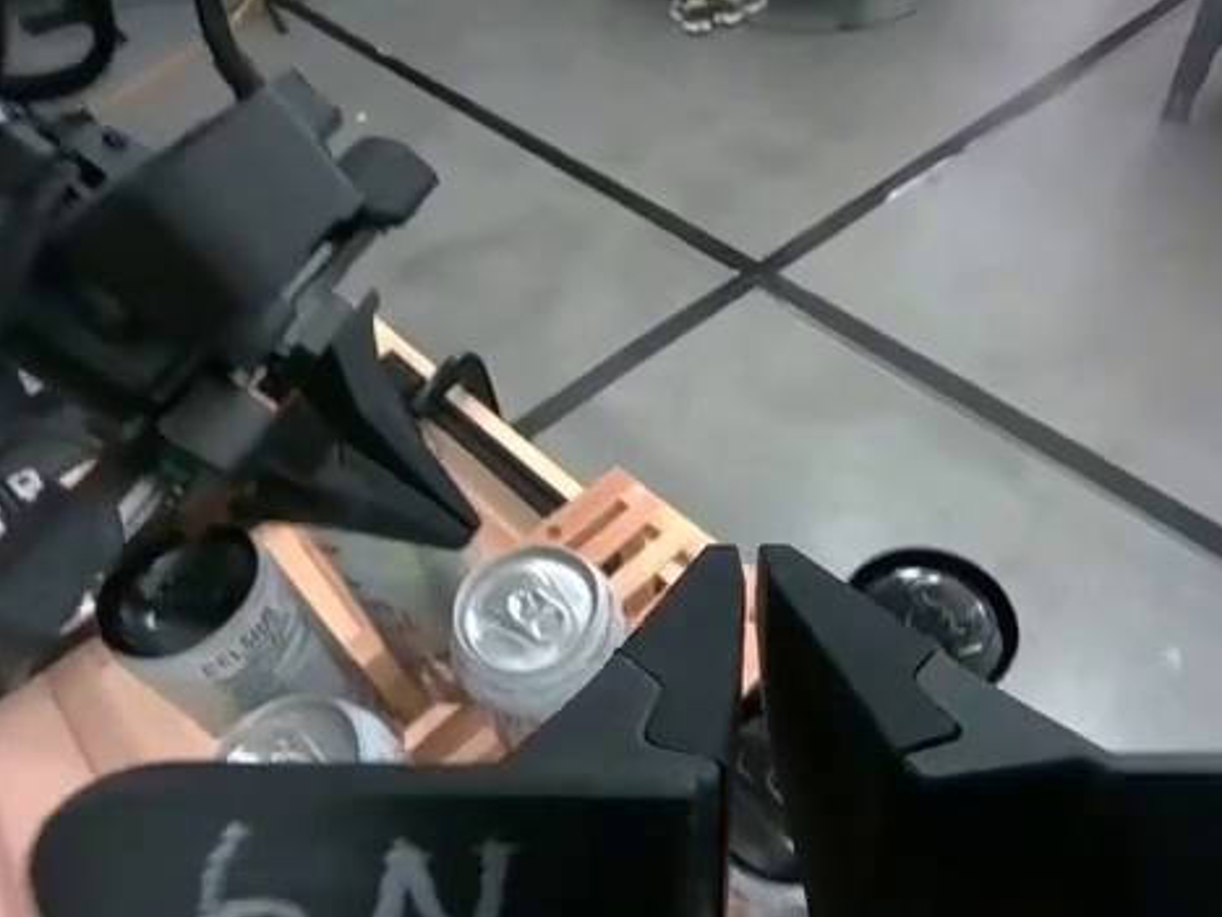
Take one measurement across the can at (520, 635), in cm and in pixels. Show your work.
Physical size ≈ 6.3 cm
Endpoints: (463, 686), (597, 569)
Size in pixels = √((597 − 463)² + (686 − 569)²) = 178 px
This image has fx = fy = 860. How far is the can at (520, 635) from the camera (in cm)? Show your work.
Distance from the camera = focal length × physical size / size in pixels = 860 × 6.3 / 178 = 30.4 cm
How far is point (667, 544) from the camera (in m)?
0.471
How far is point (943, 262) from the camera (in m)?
2.186
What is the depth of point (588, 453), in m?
1.841
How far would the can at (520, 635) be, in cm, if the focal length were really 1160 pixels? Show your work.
Distance from the camera = focal length × physical size / size in pixels = 1160 × 6.3 / 178 = 41.1 cm
